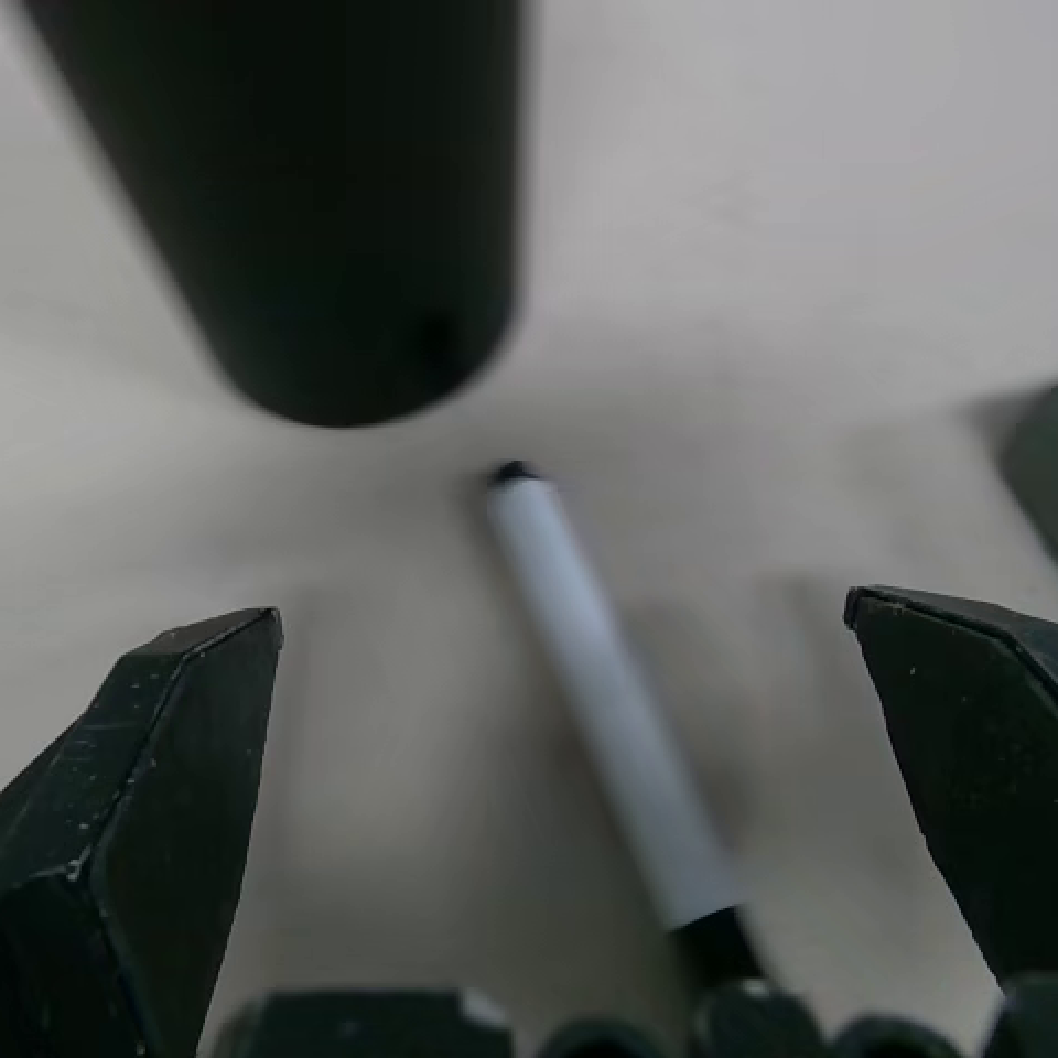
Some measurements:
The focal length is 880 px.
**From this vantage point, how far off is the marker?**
9.8 cm.

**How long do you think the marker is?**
7.1 cm.

